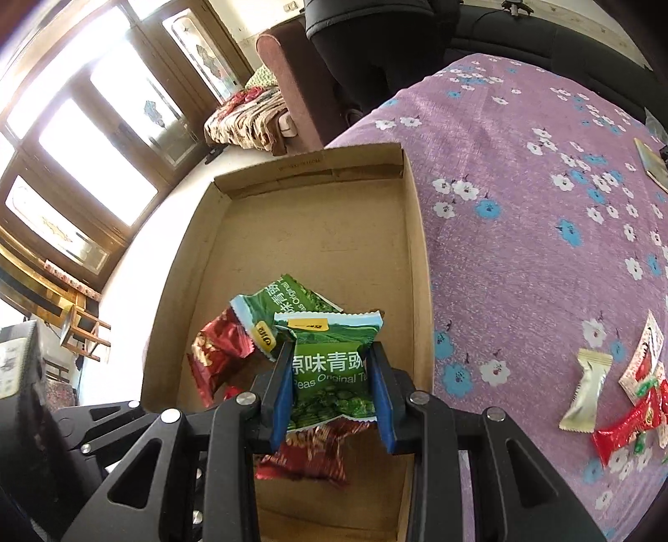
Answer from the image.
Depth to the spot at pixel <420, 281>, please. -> It's roughly 154 millimetres from the lens.
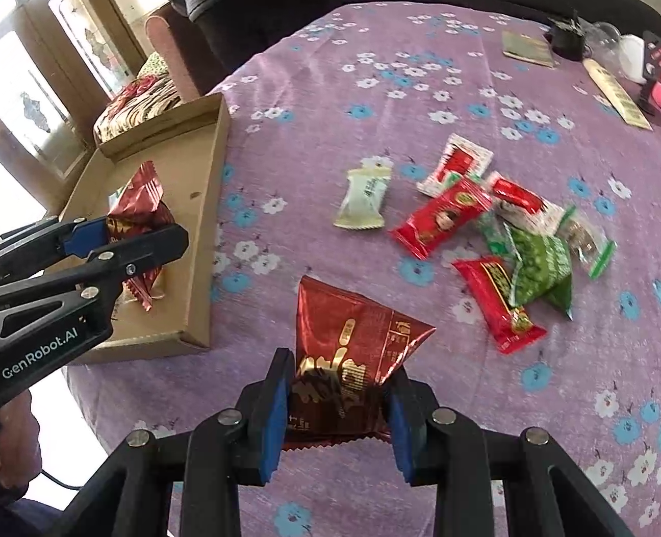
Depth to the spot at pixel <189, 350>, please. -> It's roughly 190 millimetres from the lens.
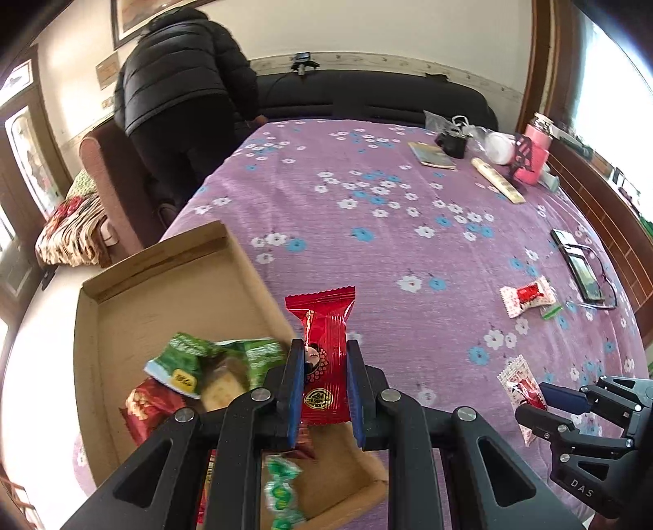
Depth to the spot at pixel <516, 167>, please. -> It's roughly 386 millimetres from the lens.
